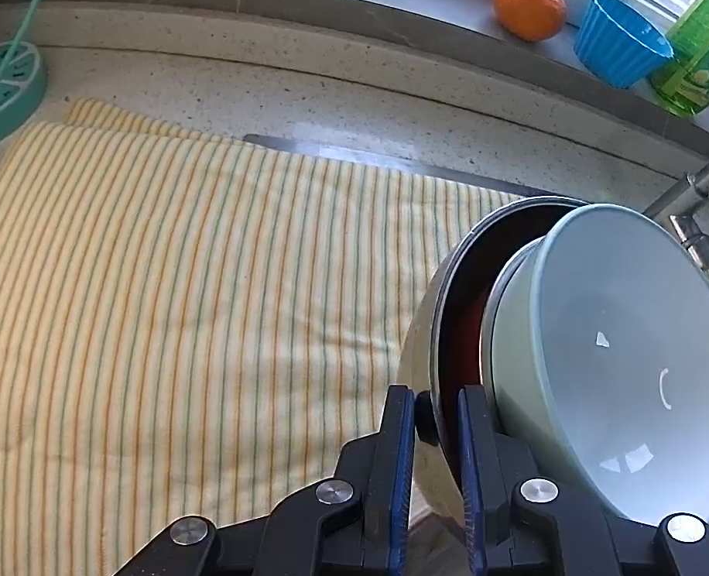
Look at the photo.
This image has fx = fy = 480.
Query: What's the z-distance of the surface at (230, 249) from the camera? Measure in centimeters. Round it. Say it as you would aloud.
Result: Twenty-nine centimetres.
Query: is the surface at (672, 366) nearer to camera compared to the surface at (433, 438)
Answer yes or no.
Result: No.
Query: Which is closer: the surface at (357, 303), the surface at (436, 90)?
Result: The surface at (357, 303).
Query: camera to the surface at (323, 105) distance pls
Measure in centimeters. Round it. Say it as you would aloud.
Result: Forty-two centimetres.
Query: Estimate how far from the lens the surface at (347, 99) is. Measure in centimeters. Round it. Say it as you would aloud.
Result: Forty-three centimetres.
Query: So how far is the surface at (230, 249) from the surface at (672, 366)? Measure in centimeters. Round it. Say it as you would aloud.
Result: Twenty-five centimetres.
Query: Estimate the true distance between the surface at (323, 105) and the surface at (436, 90). Measure in centimeters. Round it. Say it as you would aloud.
Result: Twelve centimetres.
